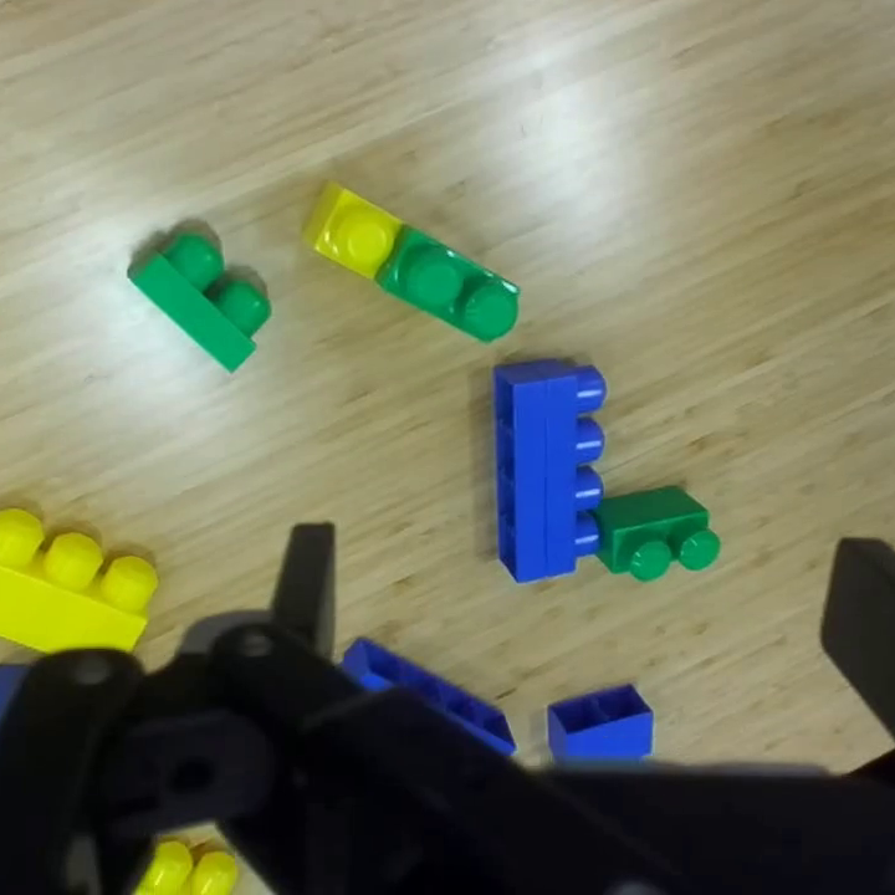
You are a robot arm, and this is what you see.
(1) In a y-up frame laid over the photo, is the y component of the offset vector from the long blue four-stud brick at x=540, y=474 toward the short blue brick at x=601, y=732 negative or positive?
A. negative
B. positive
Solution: A.
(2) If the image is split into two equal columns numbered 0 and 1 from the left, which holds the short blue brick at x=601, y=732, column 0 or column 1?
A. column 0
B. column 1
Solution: B.
